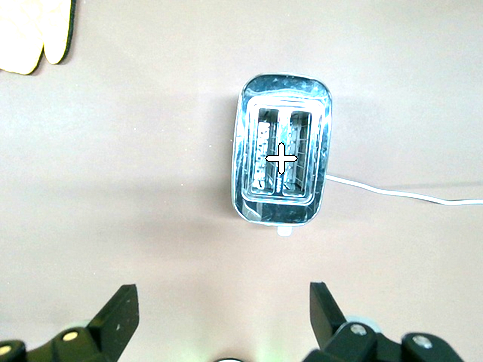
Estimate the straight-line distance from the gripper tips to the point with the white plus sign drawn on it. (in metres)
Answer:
approx 0.339 m
